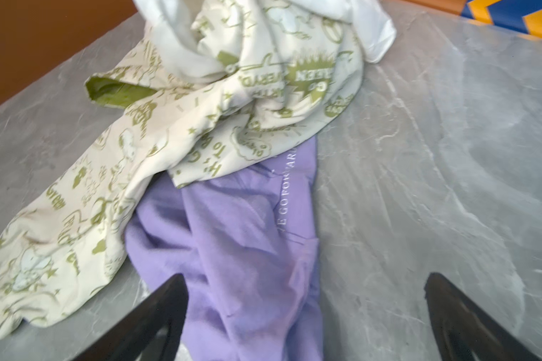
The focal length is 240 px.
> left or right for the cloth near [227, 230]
left
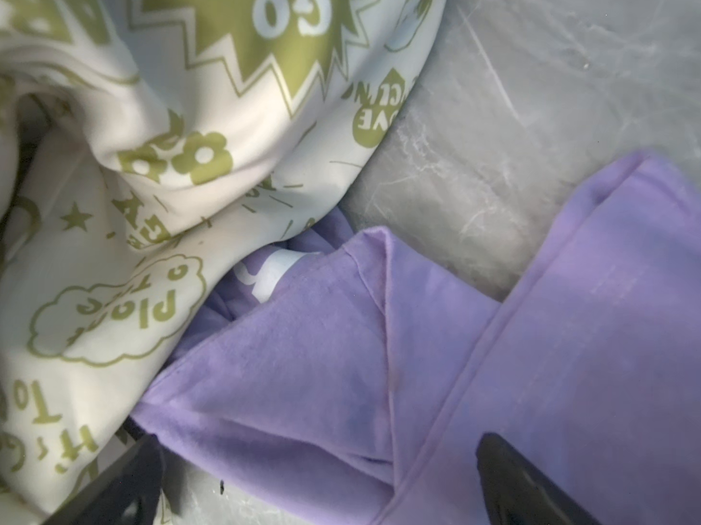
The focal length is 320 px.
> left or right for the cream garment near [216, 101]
left
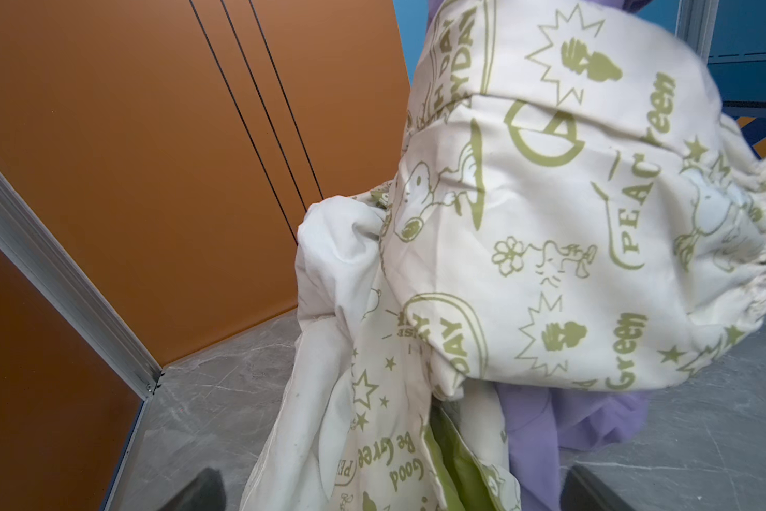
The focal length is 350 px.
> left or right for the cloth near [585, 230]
right
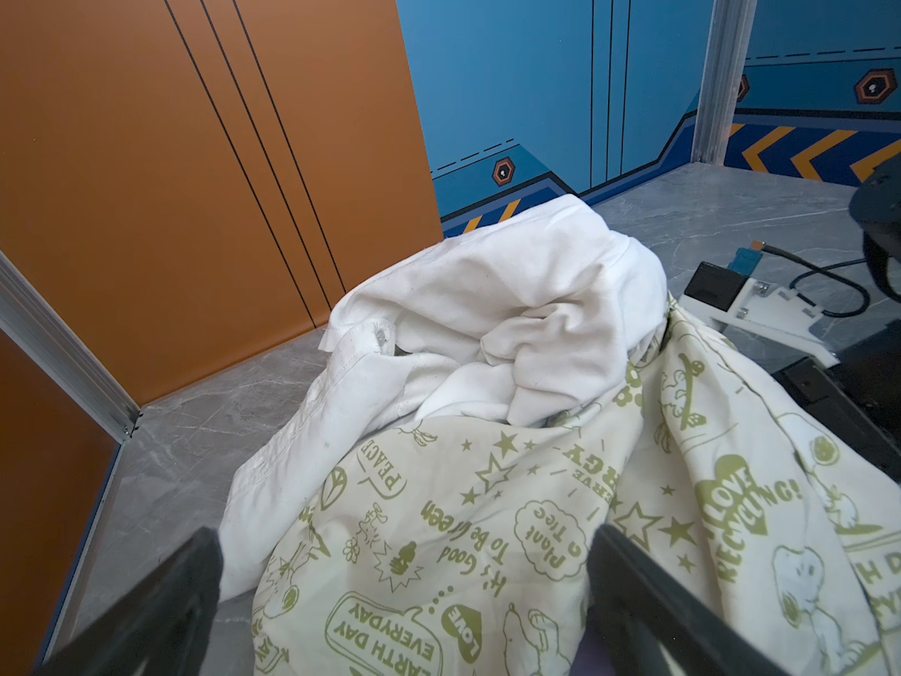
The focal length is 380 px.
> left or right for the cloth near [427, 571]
right
